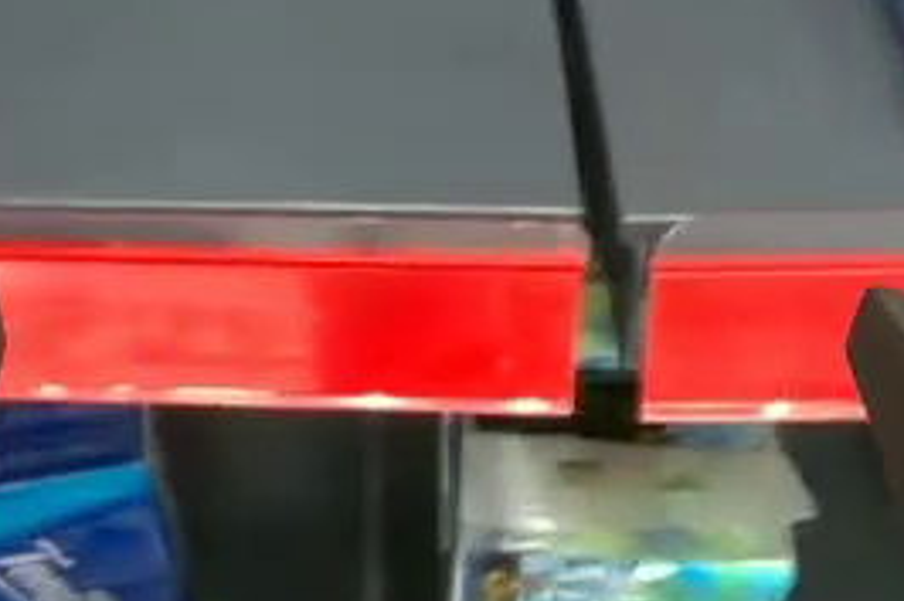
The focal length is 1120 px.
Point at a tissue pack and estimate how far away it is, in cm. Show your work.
Location: (623, 541)
Endpoints: (456, 571), (788, 593)
Size in pixels = √((788 - 456)² + (593 - 571)²) = 333 px
Physical size ≈ 13.4 cm
Distance from the camera = focal length · physical size / size in pixels = 1120 · 13.4 / 333 = 45.1 cm
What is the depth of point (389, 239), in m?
0.25
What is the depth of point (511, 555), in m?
0.44
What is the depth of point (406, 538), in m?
0.67
